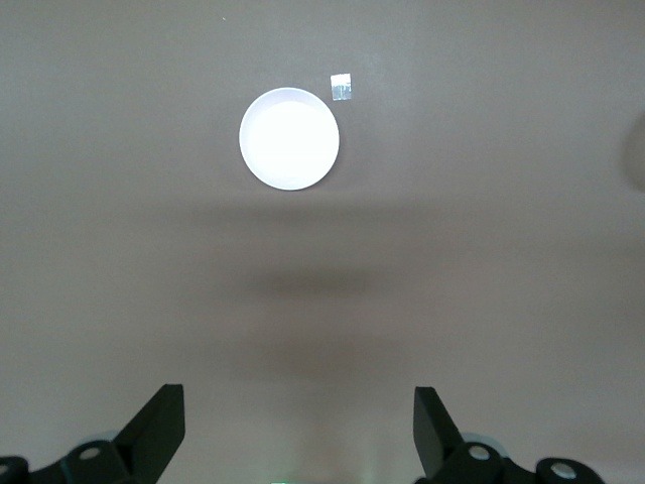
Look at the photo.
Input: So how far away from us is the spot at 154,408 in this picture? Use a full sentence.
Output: In camera coordinates, the spot at 154,408 has a depth of 12.9cm.
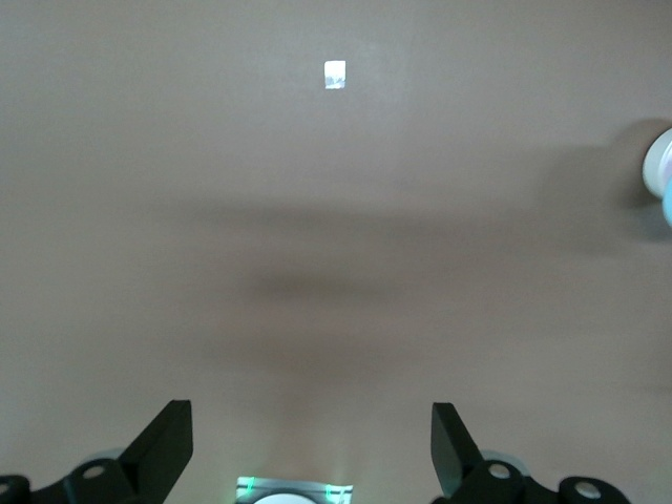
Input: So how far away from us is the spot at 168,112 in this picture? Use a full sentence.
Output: In camera coordinates, the spot at 168,112 has a depth of 51.5cm.
